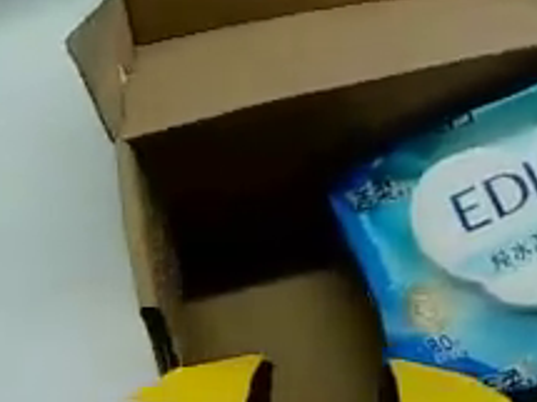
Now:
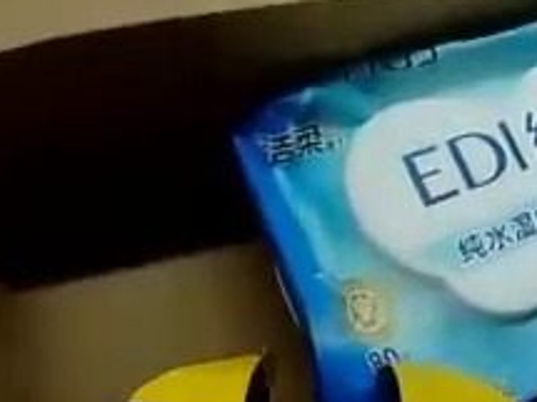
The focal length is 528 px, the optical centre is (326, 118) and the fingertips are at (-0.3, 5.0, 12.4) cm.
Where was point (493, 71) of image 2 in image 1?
[520, 121]
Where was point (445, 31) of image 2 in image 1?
[486, 91]
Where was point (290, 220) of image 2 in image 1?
[371, 249]
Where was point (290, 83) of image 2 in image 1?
[367, 153]
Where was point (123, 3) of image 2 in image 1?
[262, 82]
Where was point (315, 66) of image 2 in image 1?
[385, 136]
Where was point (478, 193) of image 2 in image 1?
[506, 219]
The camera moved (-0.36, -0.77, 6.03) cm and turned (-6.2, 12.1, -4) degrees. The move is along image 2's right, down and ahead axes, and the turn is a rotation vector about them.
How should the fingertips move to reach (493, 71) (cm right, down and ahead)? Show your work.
Same point in image 1: (520, 121)
Lens distortion: too large to triangulate
Depth ≈ 16.5 cm
Right of the camera ≈ 5.4 cm
Down from the camera ≈ -1.5 cm
Offset = (right, down, depth) - fingertips = (5.4, -1.5, 16.5) - (-0.3, 5.0, 12.4) = (5.7, -6.5, 4.1) cm
Between the fingers? no
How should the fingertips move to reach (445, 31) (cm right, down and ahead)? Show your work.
Same point in image 1: (486, 91)
Lens distortion: too large to triangulate
Depth ≈ 16.7 cm
Right of the camera = (x - centre x) * depth / focal length = (445 - 326) * 16.7 / 528 = 3.8 cm
Down from the camera = (y - centre y) * depth / focal length = (31 - 118) * 16.7 / 528 = -2.8 cm
Offset = (right, down, depth) - fingertips = (3.8, -2.8, 16.7) - (-0.3, 5.0, 12.4) = (4.1, -7.8, 4.3) cm
Between the fingers? no
